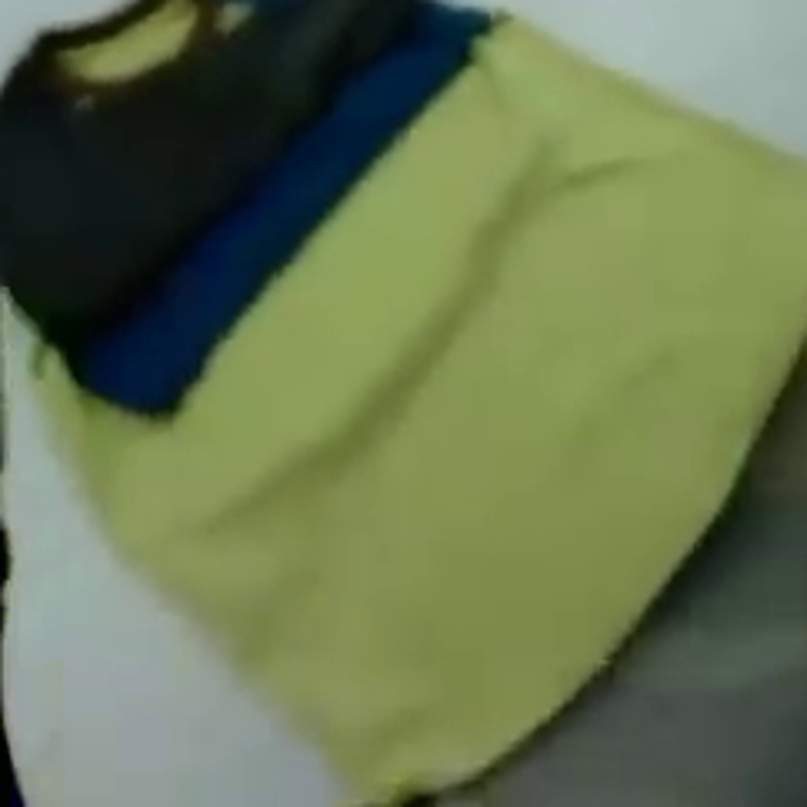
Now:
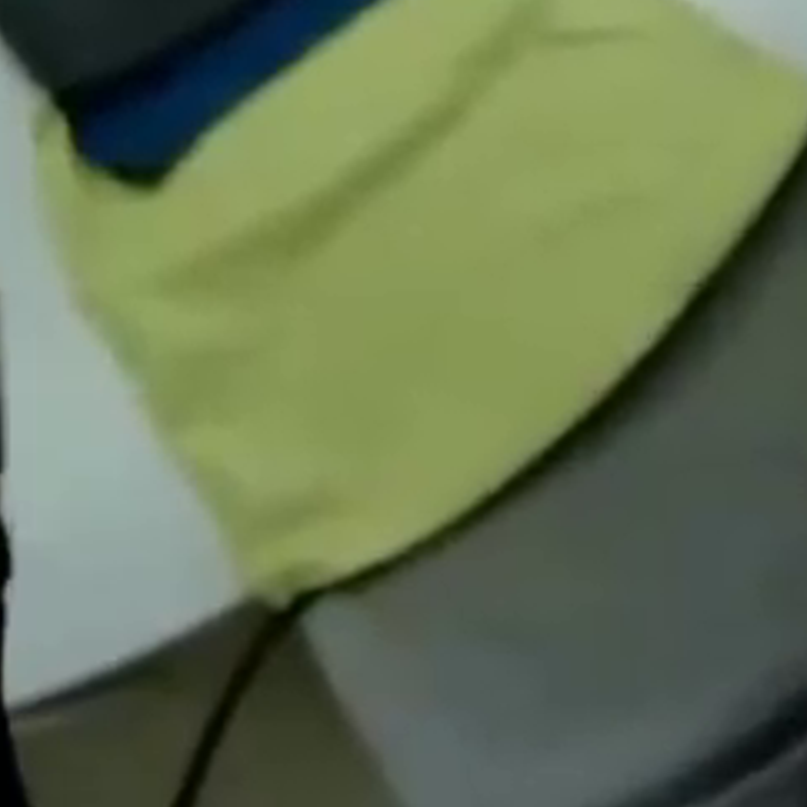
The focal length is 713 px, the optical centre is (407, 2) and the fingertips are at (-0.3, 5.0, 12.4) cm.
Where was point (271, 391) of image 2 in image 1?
[340, 621]
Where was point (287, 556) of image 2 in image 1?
[398, 769]
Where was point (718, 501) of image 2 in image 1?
out of view
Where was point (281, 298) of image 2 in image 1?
[329, 524]
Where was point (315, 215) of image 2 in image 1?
[347, 433]
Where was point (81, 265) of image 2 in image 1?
[112, 513]
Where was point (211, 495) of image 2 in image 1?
[303, 724]
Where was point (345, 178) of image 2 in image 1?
[371, 390]
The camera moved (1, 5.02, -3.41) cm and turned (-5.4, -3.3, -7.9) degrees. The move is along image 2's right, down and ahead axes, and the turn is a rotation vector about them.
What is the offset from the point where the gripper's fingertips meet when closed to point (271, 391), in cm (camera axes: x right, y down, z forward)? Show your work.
In image 1: (340, 621)
Lens distortion: too large to triangulate
Estimated depth: about 23.3 cm
Right of the camera: about -5.1 cm
Down from the camera: about 14.5 cm
From the fingertips = (right, down, depth) - fingertips = (-5.1, 14.5, 23.3) - (-0.3, 5.0, 12.4) = (-4.8, 9.5, 10.9) cm
Between the fingers? no
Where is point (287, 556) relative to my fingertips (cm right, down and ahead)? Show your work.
In image 1: (398, 769)
Lens distortion: too large to triangulate
Estimated depth: about 18.3 cm
Right of the camera: about -4.1 cm
Down from the camera: about 18.7 cm
From the fingertips = (right, down, depth) - fingertips = (-4.1, 18.7, 18.3) - (-0.3, 5.0, 12.4) = (-3.8, 13.7, 5.9) cm
Between the fingers? no
